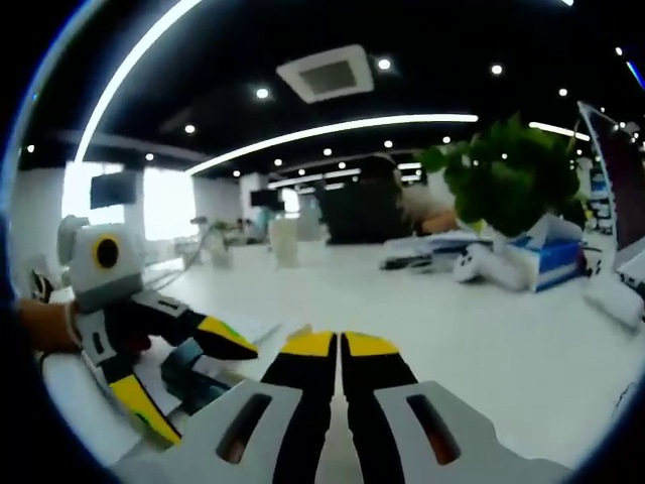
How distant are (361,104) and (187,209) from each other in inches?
192.26

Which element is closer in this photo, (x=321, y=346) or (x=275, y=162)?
(x=321, y=346)

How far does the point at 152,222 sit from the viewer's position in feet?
11.619

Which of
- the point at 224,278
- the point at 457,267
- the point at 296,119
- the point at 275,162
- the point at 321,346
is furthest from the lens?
the point at 275,162

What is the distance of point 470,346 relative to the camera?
0.458 feet

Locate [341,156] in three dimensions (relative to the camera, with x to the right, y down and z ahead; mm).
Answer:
(160, -2126, 5566)

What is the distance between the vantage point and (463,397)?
0.291 feet

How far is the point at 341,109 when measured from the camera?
3.651 metres

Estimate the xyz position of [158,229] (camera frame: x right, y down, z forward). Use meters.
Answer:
(-4.062, -0.128, 3.696)

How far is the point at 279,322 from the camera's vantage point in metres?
0.242

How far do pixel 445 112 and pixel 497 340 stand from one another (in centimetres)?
491.8

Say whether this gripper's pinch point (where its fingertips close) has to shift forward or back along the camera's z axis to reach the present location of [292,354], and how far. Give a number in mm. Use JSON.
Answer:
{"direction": "back", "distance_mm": 51}

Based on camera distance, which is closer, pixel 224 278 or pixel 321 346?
pixel 321 346

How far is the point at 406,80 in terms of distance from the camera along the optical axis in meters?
2.639

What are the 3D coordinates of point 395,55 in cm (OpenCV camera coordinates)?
(81.2, -241.2, 205.0)

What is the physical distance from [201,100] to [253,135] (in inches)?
73.56

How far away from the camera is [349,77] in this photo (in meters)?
2.233

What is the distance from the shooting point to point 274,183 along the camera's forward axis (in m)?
5.804

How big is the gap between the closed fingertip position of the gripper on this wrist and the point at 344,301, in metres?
0.168

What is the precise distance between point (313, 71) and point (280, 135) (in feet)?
8.439

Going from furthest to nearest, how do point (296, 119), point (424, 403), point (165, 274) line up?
point (296, 119) > point (165, 274) > point (424, 403)

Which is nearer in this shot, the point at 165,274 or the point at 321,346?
the point at 321,346

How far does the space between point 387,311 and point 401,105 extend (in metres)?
4.352

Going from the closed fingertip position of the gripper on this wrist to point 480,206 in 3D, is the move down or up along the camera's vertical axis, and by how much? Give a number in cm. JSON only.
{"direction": "up", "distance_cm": 10.0}

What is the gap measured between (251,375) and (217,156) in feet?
19.106

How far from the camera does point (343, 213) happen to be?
2.694 ft

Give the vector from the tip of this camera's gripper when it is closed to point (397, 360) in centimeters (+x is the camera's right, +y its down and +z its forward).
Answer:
(1.4, -0.4, -5.3)
